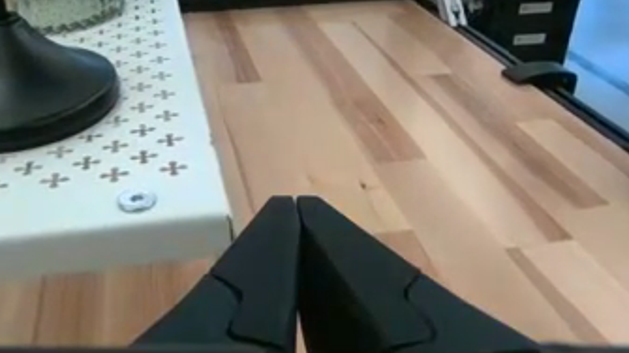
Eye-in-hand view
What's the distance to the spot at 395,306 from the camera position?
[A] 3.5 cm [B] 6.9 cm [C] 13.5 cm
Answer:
[B]
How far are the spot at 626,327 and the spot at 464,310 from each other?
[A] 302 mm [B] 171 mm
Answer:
[A]
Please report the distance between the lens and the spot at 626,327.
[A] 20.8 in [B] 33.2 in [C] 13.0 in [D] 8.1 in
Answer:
[C]
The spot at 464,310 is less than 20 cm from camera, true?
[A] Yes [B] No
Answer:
[A]
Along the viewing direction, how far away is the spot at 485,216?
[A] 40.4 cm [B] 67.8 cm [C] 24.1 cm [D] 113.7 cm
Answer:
[A]
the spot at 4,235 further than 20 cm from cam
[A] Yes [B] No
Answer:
[B]
